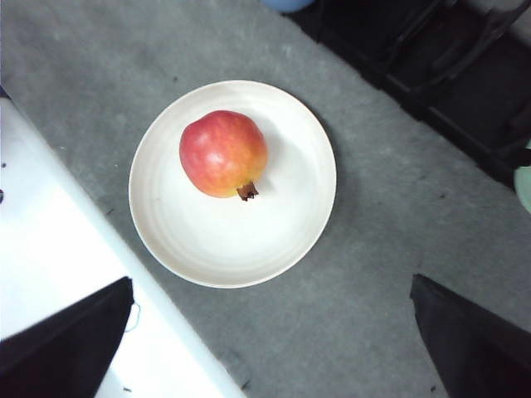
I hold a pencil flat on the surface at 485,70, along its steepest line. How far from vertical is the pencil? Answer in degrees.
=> 87 deg.
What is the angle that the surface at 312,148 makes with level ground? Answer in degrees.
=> 35 deg.
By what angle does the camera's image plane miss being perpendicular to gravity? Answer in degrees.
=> 15 deg.
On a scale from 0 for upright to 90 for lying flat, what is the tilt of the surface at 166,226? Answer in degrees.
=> 67 deg.
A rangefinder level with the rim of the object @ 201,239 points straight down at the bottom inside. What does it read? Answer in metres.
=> 0.02 m.
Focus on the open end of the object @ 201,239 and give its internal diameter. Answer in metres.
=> 0.19 m.
